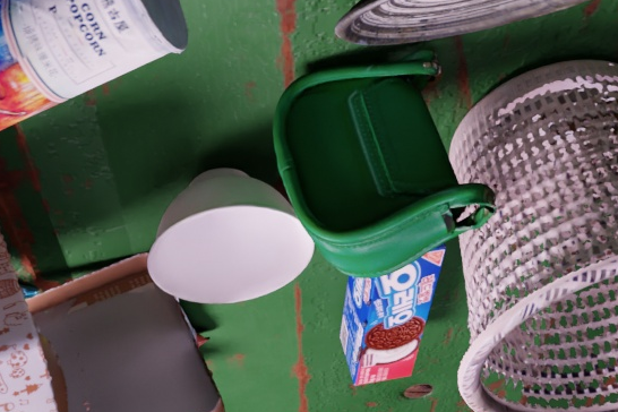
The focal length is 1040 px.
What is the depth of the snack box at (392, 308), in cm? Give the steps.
Edge pixels: (443, 247), (354, 385)
Actual size ≈ 13.7 cm
Size in pixels = √((443 - 354)² + (385 - 247)²) = 164 px
Depth = focal length × actual size / size in pixels = 1040 × 13.7 / 164 = 86.9 cm
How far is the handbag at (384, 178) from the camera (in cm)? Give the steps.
Edge pixels: (318, 70), (402, 267)
Actual size ≈ 13.6 cm
Size in pixels = √((402 - 318)² + (267 - 70)²) = 214 px
Depth = focal length × actual size / size in pixels = 1040 × 13.6 / 214 = 66.1 cm
